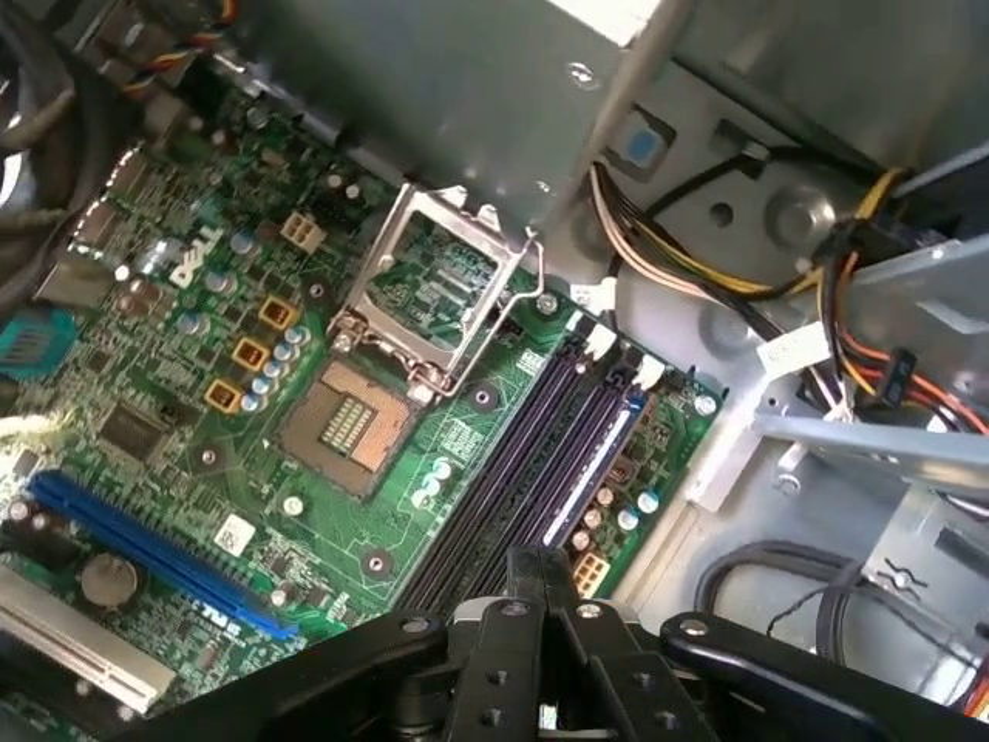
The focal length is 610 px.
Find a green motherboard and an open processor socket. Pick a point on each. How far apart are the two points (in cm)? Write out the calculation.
Green motherboard: pixel (187, 388), depth ≈ 23.1 cm
Open processor socket: pixel (363, 419), depth ≈ 23.1 cm
Gap across the image ≈ 6.8 cm
Depth gap = 23.1 − 23.1 = 0.0 cm
Straight-line distance = √(gap across the image² + depth gap²) = √(6.8² + 0.0²) = 6.8 cm
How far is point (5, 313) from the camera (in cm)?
17.9
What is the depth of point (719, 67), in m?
0.24
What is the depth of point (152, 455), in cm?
22.9
